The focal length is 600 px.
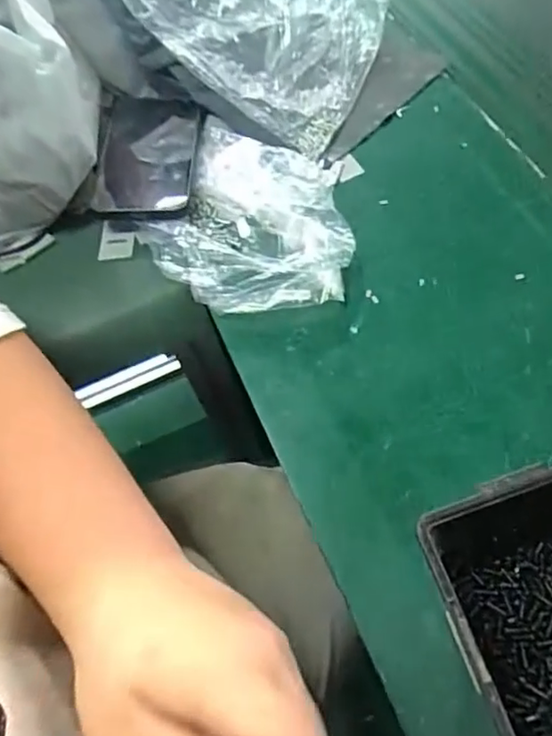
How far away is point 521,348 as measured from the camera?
1.296 ft

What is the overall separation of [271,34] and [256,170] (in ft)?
0.532

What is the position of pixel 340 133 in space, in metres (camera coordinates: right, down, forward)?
(0.055, -0.200, 0.495)

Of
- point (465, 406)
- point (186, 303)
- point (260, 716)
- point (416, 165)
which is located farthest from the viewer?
point (416, 165)

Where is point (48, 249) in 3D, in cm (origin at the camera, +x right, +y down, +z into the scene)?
(-17.1, -9.0, 45.9)

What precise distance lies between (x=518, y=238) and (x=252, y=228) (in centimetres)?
20.3

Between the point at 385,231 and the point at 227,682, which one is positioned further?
the point at 385,231

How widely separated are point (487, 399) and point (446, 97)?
289 mm

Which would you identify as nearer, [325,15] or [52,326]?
[52,326]

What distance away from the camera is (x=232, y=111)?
49.8 centimetres

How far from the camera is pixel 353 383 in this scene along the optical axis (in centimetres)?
39.9

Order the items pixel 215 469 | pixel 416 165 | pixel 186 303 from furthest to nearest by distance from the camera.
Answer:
pixel 215 469 > pixel 416 165 > pixel 186 303

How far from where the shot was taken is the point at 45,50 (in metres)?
0.400

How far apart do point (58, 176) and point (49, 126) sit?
0.036m

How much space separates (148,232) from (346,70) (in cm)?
24.5

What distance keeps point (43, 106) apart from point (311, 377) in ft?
0.890

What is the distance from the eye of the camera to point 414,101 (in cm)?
50.7

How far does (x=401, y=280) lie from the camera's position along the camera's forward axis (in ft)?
1.394

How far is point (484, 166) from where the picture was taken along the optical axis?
0.461 metres

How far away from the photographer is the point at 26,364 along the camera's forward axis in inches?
13.76

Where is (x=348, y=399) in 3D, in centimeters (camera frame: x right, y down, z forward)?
(4.8, 2.0, 39.4)

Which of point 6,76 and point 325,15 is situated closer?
point 6,76

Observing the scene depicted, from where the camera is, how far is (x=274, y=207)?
1.462 ft
